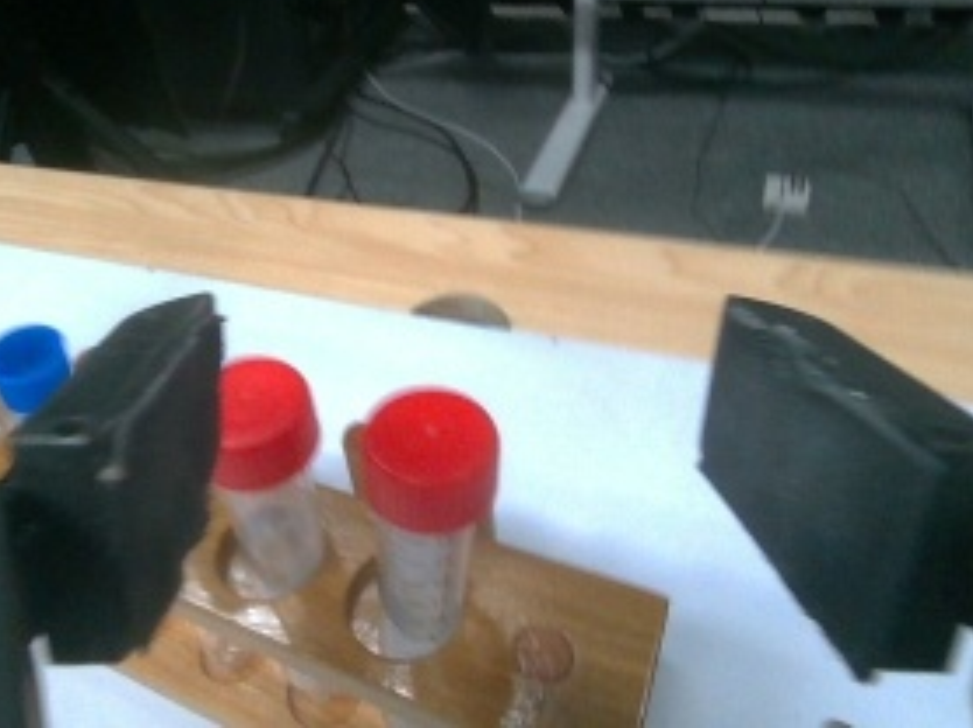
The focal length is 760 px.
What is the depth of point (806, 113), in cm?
154.2
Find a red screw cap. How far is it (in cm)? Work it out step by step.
Location: (432, 442)
Opposite edges: (432, 390), (432, 530)
Apparent span = 530 - 390 = 140 px
Actual span ≈ 2.2 cm
Distance from the camera = focal length · actual span / apparent span = 760 · 2.2 / 140 = 11.9 cm
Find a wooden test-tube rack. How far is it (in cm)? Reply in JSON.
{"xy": [544, 663], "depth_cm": 13.1}
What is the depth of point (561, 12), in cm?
204.6
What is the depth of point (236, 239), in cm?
42.5
